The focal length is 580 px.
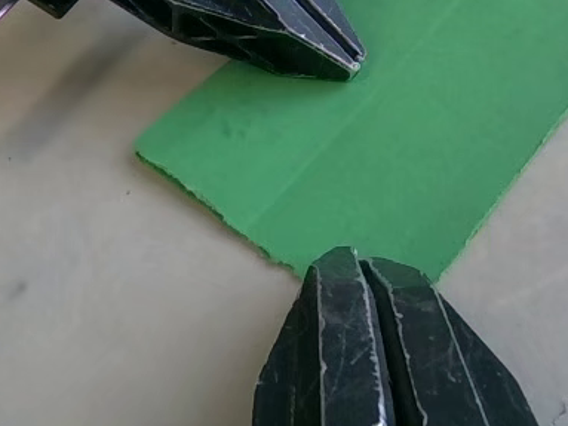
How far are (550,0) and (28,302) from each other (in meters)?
0.131

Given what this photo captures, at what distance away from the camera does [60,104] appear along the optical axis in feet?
0.516

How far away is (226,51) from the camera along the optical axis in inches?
5.16

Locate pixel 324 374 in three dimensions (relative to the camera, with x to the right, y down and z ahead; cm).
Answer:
(0.4, 1.8, 6.4)

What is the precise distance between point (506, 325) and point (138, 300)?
0.233ft

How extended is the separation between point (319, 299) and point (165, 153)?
2.95 inches

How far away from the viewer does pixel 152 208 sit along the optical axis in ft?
0.431

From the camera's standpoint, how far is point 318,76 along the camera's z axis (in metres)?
0.129

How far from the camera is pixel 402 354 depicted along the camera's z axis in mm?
67

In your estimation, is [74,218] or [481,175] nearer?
[481,175]

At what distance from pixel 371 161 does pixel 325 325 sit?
0.056m

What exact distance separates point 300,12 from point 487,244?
0.060 meters

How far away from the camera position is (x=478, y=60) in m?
0.121

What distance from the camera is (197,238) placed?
0.406 ft

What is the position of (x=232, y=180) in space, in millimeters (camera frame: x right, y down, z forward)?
(-11, -7, 128)

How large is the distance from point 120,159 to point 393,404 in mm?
100

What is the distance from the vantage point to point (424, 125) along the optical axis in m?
0.118

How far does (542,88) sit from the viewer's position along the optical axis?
0.113 metres

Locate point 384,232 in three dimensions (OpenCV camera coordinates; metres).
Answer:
(0.019, 0.004, 0.109)
